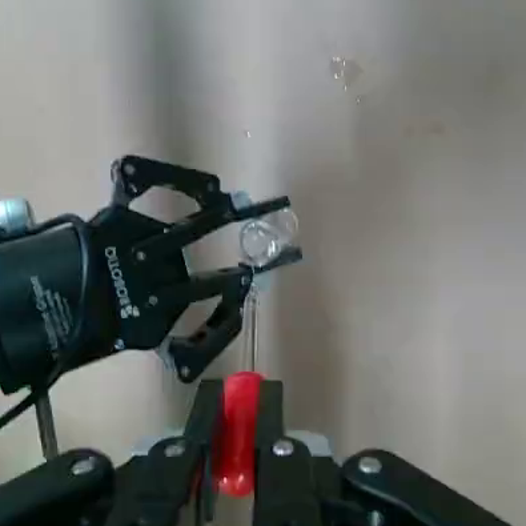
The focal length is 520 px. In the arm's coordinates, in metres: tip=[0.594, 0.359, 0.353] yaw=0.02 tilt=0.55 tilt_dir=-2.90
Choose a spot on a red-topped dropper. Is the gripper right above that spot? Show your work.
Red-topped dropper: at (237, 442)
Going straight down, the gripper lands at: (471, 206)
Gap right in the image ≈ 0.011 m (as if seen from straight overhead; perspective puts the point's pixel left of the landing spot)
Gap up in the image ≈ 0.004 m
Image right, in the arm's axes = (cos(yaw), sin(yaw)) = (cos(0.02), sin(0.02)) = (1.000, 0.020)
Image up, in the arm's axes = (-sin(yaw), cos(yaw)) = (-0.020, 1.000)
Move = gap right × image right + gap up × image up = 0.011 × (1.000, 0.020) + 0.004 × (-0.020, 1.000) = (0.011, 0.004) m
Target = tip + move = (0.594, 0.359) + (0.011, 0.004) = (0.605, 0.363) m
Length of the move = √(0.011² + 0.004²) = 0.012 m
Lined up (within 0.02 m)? 0.012 < 0.02, so yes
